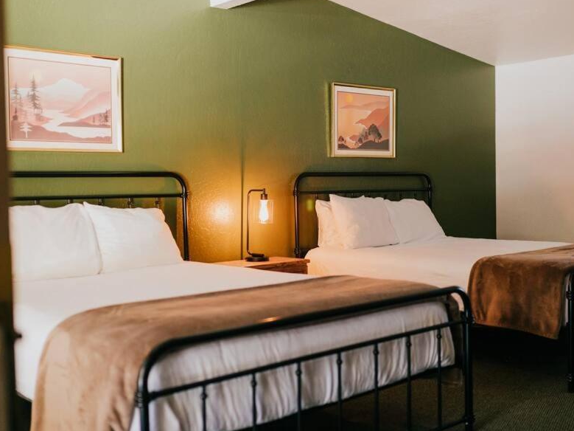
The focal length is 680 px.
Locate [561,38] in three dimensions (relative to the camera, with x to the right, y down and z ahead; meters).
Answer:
(2.29, -1.48, 5.72)

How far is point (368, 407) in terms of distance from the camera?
327cm

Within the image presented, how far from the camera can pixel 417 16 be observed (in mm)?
5502

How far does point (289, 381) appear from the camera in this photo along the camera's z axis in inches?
90.5

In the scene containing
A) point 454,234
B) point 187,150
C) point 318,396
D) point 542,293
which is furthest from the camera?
point 454,234

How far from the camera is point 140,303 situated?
2555 mm

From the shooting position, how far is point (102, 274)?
350 centimetres

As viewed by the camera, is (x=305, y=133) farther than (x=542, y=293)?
Yes

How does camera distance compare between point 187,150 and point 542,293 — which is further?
point 187,150

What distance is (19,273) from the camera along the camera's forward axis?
3.16 meters

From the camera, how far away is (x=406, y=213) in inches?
207

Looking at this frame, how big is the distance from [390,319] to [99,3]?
2606 mm

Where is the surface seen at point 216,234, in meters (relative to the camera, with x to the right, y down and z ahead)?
(-0.48, 0.13, 4.62)

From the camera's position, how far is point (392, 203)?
5287 mm

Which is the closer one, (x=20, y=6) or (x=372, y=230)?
(x=20, y=6)

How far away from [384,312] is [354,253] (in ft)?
6.39

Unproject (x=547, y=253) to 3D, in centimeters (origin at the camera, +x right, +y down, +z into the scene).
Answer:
(158, 23, 416)

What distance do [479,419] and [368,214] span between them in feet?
6.95

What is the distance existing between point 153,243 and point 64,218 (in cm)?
50

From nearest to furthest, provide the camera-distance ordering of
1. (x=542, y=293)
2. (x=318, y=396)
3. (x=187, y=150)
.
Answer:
(x=318, y=396), (x=542, y=293), (x=187, y=150)

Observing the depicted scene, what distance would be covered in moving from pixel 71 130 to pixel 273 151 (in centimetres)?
153

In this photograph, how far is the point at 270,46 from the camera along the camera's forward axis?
16.1 feet

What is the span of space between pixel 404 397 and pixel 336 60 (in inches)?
112
